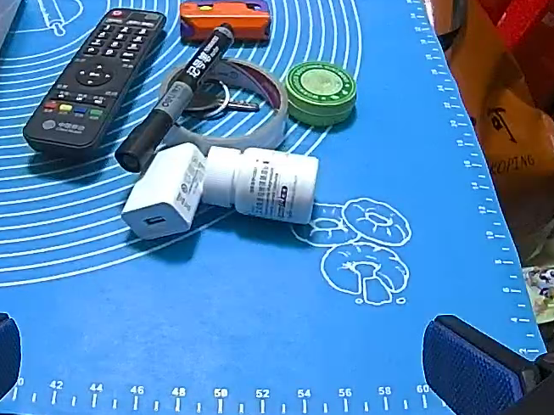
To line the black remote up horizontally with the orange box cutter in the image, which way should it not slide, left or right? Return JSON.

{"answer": "left"}

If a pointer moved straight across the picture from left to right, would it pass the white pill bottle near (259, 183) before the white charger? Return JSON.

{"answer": "no"}

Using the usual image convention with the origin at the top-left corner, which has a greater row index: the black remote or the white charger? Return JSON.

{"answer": "the white charger"}

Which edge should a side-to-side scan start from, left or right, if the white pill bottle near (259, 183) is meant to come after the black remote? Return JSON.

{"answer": "left"}

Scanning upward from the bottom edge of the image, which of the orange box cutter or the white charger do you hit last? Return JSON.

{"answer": "the orange box cutter"}

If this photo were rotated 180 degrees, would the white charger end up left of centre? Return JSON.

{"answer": "no"}

